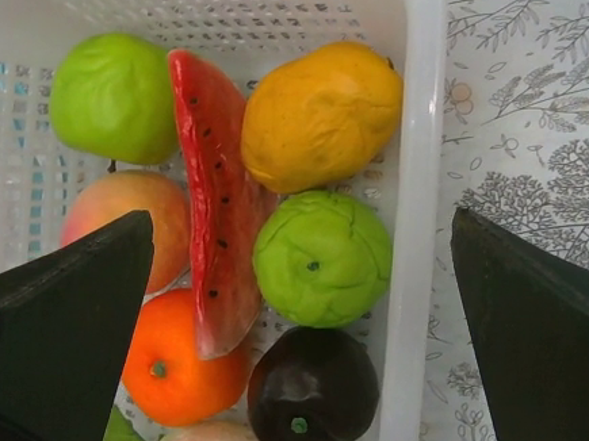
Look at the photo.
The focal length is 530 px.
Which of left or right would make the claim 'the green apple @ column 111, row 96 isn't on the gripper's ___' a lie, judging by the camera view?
left
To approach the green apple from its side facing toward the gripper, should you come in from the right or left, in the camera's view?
right
